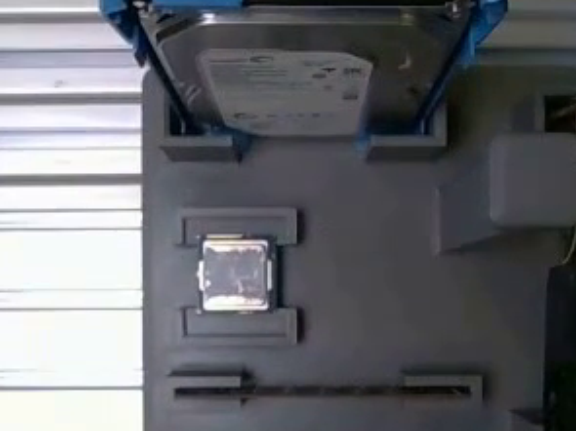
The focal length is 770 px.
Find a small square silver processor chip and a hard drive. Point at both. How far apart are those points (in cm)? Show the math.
Small square silver processor chip: pixel (237, 264), depth ≈ 35.8 cm
Hard drive: pixel (297, 45), depth ≈ 24.5 cm
Offset in the image plane ≈ 7.0 cm
Depth offset = 35.8 - 24.5 = 11.3 cm
Total distance = √(offset in the image plane² + depth offset²) = √(7.0² + 11.3²) = 13.3 cm
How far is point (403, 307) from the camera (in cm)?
37.0
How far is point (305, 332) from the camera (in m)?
0.37
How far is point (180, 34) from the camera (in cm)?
23.5
